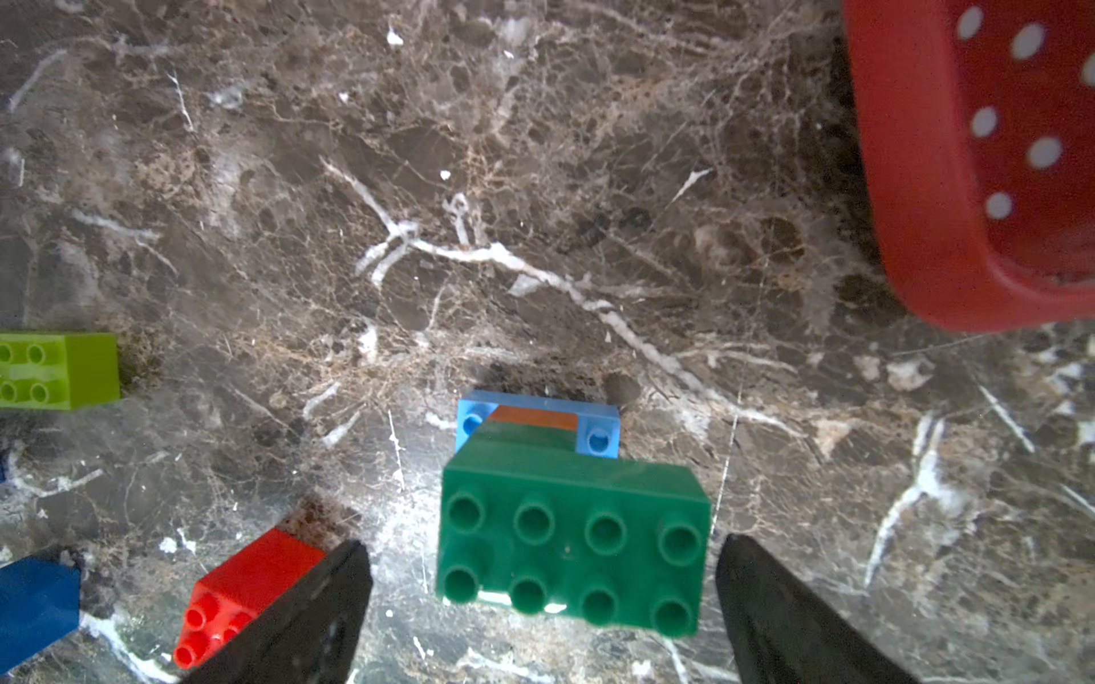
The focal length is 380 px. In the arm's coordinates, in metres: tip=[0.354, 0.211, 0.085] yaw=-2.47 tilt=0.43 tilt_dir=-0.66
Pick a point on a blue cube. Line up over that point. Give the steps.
Blue cube: pixel (599, 416)
Going straight down, the gripper lands at: (548, 558)
Gap right in the image ≈ 0.014 m
Gap up in the image ≈ 0.019 m
Image right, in the arm's axes = (cos(yaw), sin(yaw)) = (cos(-2.47), sin(-2.47)) = (-0.783, -0.622)
Image up, in the arm's axes = (-sin(yaw), cos(yaw)) = (0.622, -0.783)
Move = gap right × image right + gap up × image up = 0.014 × (-0.783, -0.622) + 0.019 × (0.622, -0.783) = (0.001, -0.024) m
New position = tip + move = (0.354, 0.211) + (0.001, -0.024) = (0.355, 0.187) m
Length of the move = √(0.001² + (-0.024)²) = 0.024 m
Lined up already (within 0.02 m)? 0.024 ≥ 0.02, so no
